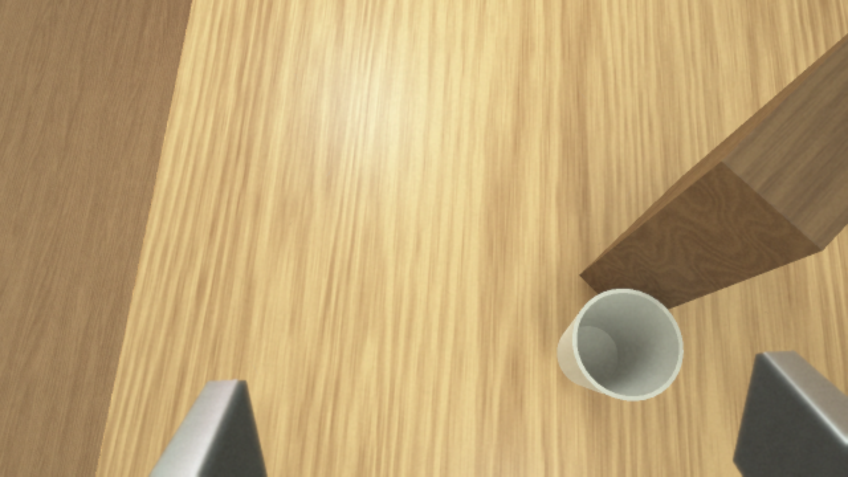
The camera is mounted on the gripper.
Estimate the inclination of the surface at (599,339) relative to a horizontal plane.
1 degree.
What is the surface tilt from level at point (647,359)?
83 degrees.
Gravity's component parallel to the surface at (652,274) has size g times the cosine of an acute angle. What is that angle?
0 degrees.
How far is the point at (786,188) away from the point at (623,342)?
24.0 centimetres.
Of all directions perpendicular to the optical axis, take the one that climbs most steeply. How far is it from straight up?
74 degrees.
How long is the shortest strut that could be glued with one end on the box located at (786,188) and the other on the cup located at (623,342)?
0.6 centimetres.
